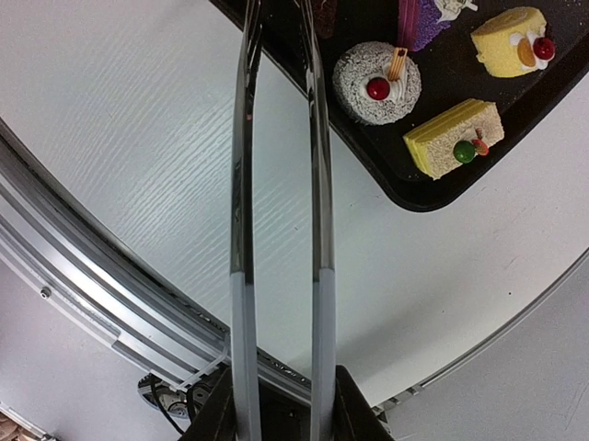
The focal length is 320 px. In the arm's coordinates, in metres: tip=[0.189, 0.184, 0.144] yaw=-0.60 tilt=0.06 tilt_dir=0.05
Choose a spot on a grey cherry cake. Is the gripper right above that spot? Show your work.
Grey cherry cake: pixel (377, 84)
Going straight down, the gripper lands at: (275, 208)
Gap right in the image: about 0.057 m
Gap up in the image: about 0.088 m
Image right, in the arm's axes = (cos(yaw), sin(yaw)) = (cos(-0.60), sin(-0.60)) = (0.825, -0.565)
Image up, in the arm's axes = (-sin(yaw), cos(yaw)) = (0.565, 0.825)
Move = gap right * image right + gap up * image up = 0.057 * (0.825, -0.565) + 0.088 * (0.565, 0.825) = (0.097, 0.040) m
Goal = tip + move = (0.189, 0.184) + (0.097, 0.040) = (0.286, 0.224) m
Length of the move = sqrt(0.097^2 + 0.040^2) = 0.105 m
Lined up (within 0.02 m)? 0.105 >= 0.02, so no
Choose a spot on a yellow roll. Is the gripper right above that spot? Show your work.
Yellow roll: pixel (508, 41)
Going straight down, the gripper lands at: (275, 208)
Gap right in the image: about 0.147 m
Gap up in the image: about 0.127 m
Image right, in the arm's axes = (cos(yaw), sin(yaw)) = (cos(-0.60), sin(-0.60)) = (0.825, -0.565)
Image up, in the arm's axes = (-sin(yaw), cos(yaw)) = (0.565, 0.825)
Move = gap right * image right + gap up * image up = 0.147 * (0.825, -0.565) + 0.127 * (0.565, 0.825) = (0.193, 0.022) m
Goal = tip + move = (0.189, 0.184) + (0.193, 0.022) = (0.382, 0.206) m
Length of the move = sqrt(0.193^2 + 0.022^2) = 0.194 m
Lined up (within 0.02 m)? 0.194 >= 0.02, so no
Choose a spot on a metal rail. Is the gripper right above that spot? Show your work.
Metal rail: pixel (84, 277)
Going straight down, the gripper lands at: (275, 208)
Gap right in the image: about -0.171 m
Gap up in the image: about -0.053 m
Image right, in the arm's axes = (cos(yaw), sin(yaw)) = (cos(-0.60), sin(-0.60)) = (0.825, -0.565)
Image up, in the arm's axes = (-sin(yaw), cos(yaw)) = (0.565, 0.825)
Move = gap right * image right + gap up * image up = -0.171 * (0.825, -0.565) + (-0.053) * (0.565, 0.825) = (-0.171, 0.053) m
Goal = tip + move = (0.189, 0.184) + (-0.171, 0.053) = (0.018, 0.237) m
Length of the move = sqrt((-0.171)^2 + 0.053^2) = 0.179 m
Lined up (within 0.02 m)? 0.179 >= 0.02, so no
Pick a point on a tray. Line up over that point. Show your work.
Tray: pixel (368, 141)
Going straight down, the gripper lands at: (275, 208)
Gap right in the image: about 0.065 m
Gap up in the image: about 0.049 m
Image right, in the arm's axes = (cos(yaw), sin(yaw)) = (cos(-0.60), sin(-0.60)) = (0.825, -0.565)
Image up, in the arm's axes = (-sin(yaw), cos(yaw)) = (0.565, 0.825)
Move = gap right * image right + gap up * image up = 0.065 * (0.825, -0.565) + 0.049 * (0.565, 0.825) = (0.081, 0.004) m
Goal = tip + move = (0.189, 0.184) + (0.081, 0.004) = (0.270, 0.188) m
Length of the move = sqrt(0.081^2 + 0.004^2) = 0.081 m
Lined up already (within 0.02 m)? 0.081 >= 0.02, so no
